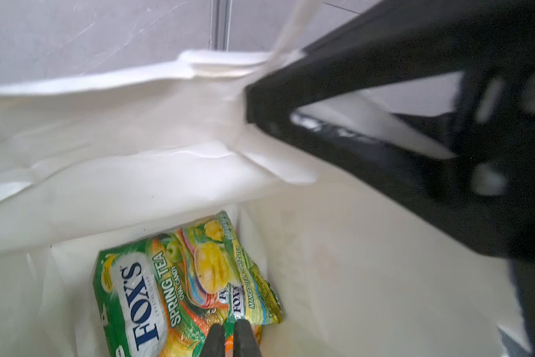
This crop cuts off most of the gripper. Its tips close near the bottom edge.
Input: Distance from the end of the fingers to the bagged packet near (177, 281), please. Tell me briefly.
Output: About 156 mm from the bagged packet near (177, 281).
